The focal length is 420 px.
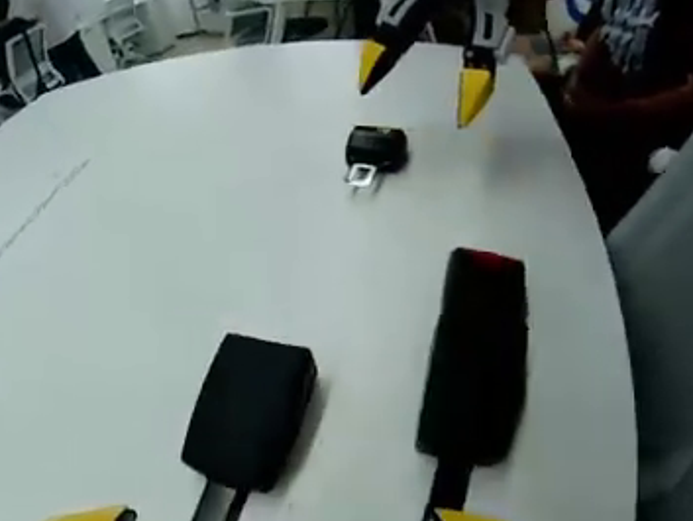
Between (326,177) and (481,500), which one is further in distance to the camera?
(326,177)

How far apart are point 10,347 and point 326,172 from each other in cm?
31.7

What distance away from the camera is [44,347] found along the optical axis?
0.814 ft

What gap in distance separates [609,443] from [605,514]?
0.141 feet

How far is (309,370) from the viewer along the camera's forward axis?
0.213 metres

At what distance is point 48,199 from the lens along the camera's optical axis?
15.69 inches

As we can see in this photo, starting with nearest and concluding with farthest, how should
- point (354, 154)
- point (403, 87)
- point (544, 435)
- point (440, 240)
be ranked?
point (544, 435), point (440, 240), point (354, 154), point (403, 87)

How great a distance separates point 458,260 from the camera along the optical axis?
9.96 inches

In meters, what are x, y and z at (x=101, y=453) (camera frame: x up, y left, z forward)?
(-0.112, 0.142, 0.194)

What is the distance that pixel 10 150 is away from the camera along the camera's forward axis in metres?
0.544

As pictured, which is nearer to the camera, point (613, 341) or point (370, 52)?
point (613, 341)

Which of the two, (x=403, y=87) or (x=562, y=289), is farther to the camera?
(x=403, y=87)

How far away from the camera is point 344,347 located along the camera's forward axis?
0.247m

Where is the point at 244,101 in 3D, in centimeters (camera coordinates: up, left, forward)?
(21.7, 12.9, 52.0)

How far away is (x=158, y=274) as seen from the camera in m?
0.296

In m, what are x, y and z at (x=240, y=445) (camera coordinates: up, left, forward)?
(-0.088, 0.049, 0.180)

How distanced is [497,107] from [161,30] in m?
4.245

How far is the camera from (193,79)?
62.1 centimetres

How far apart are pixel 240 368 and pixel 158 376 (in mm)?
71

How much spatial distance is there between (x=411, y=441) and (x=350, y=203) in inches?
7.94

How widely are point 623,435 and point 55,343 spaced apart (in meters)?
0.394

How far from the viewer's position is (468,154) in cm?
39.8

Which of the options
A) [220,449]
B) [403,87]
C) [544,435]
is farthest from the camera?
[403,87]
